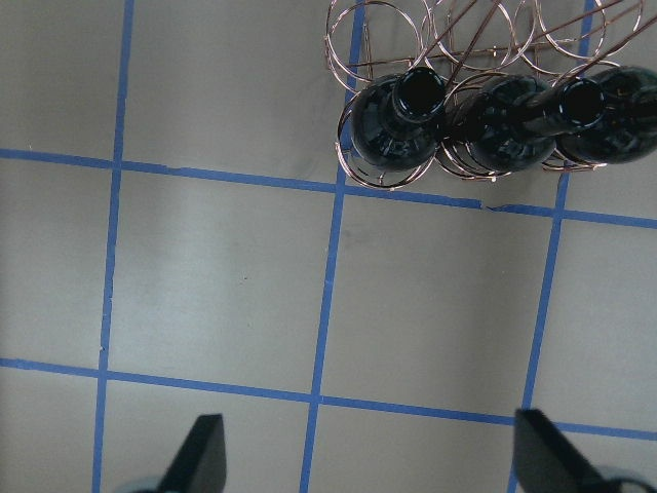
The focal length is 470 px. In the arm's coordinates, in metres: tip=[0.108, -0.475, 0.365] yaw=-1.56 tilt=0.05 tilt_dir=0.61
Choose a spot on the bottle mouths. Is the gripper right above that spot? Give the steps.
Bottle mouths: at (420, 95)
Going straight down, the gripper lands at: (352, 282)
Offset right in the image ≈ 0.035 m
Offset up in the image ≈ 0.136 m
Image right, in the arm's axes = (cos(yaw), sin(yaw)) = (cos(-1.56), sin(-1.56)) = (0.011, -1.000)
Image up, in the arm's axes = (-sin(yaw), cos(yaw)) = (1.000, 0.011)
Move = offset right × image right + offset up × image up = 0.035 × (0.011, -1.000) + 0.136 × (1.000, 0.011) = (0.136, -0.034) m
Goal = tip + move = (0.108, -0.475) + (0.136, -0.034) = (0.244, -0.509) m
Length of the move = √(0.136² + (-0.034)²) = 0.140 m
Lined up (within 0.02 m)? 0.140 ≥ 0.02, so no
